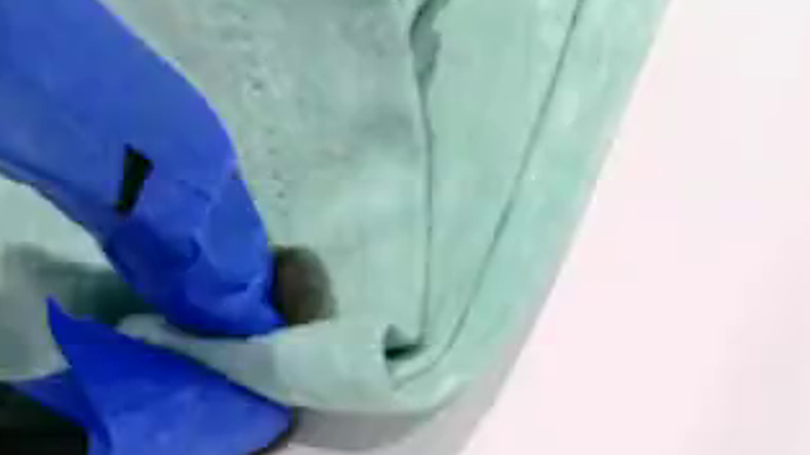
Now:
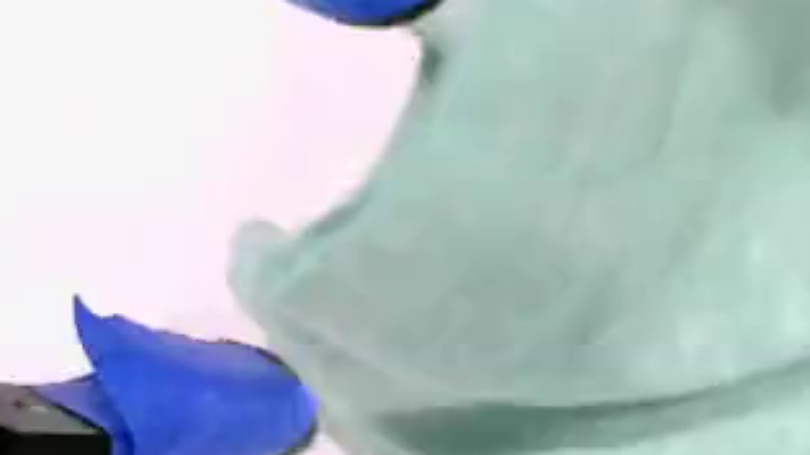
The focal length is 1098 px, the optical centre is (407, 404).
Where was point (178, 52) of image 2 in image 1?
out of view
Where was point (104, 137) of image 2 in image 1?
out of view
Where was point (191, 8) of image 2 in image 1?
out of view
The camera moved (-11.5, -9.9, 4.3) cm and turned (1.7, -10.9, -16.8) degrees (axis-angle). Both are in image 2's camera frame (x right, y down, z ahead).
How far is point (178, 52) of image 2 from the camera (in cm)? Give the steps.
Same point in image 1: out of view, so can't triangulate
Depth ~ 29.6 cm
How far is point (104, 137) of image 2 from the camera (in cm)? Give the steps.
Same point in image 1: out of view, so can't triangulate
Depth ~ 29.5 cm
